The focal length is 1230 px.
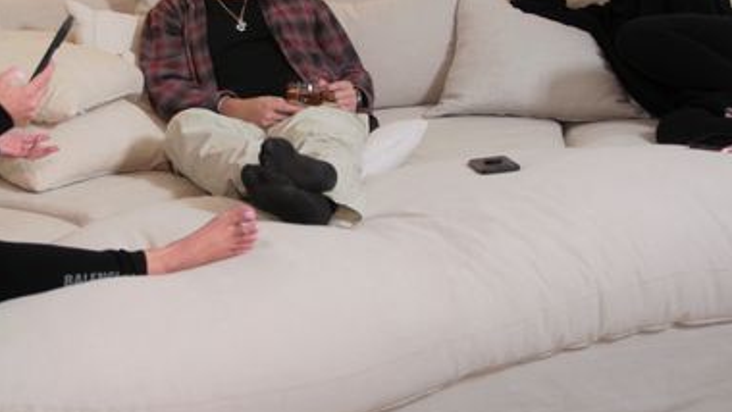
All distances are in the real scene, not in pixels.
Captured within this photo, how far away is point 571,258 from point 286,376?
636mm

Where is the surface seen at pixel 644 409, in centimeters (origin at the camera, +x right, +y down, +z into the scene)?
(50, 37, 231)

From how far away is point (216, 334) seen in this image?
73.1 inches

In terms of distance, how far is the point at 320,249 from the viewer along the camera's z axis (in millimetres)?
2114

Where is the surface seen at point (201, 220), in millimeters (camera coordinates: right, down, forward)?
(-307, 27, 2287)

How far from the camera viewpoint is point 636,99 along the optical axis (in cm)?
333

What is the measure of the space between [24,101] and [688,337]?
4.15ft

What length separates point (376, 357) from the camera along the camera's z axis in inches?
77.0

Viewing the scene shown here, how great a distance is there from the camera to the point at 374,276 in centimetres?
205

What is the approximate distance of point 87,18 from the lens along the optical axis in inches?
124

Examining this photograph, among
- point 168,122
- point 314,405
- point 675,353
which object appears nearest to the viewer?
point 314,405

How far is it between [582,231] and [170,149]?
3.01 ft

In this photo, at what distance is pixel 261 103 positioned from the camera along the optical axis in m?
3.02

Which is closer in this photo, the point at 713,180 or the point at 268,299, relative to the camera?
the point at 268,299

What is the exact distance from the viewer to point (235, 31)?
10.8 ft

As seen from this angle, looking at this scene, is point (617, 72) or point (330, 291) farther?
point (617, 72)

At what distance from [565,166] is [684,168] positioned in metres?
0.23

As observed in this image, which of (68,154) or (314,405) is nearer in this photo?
(314,405)

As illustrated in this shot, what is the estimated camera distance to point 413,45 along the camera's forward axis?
3515 millimetres

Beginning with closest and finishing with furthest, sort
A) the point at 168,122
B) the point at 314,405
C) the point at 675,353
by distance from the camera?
the point at 314,405 < the point at 675,353 < the point at 168,122

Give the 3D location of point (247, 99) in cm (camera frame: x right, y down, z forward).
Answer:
(-31, -28, 317)

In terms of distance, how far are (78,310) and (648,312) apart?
3.37 ft

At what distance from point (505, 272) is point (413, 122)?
77 cm
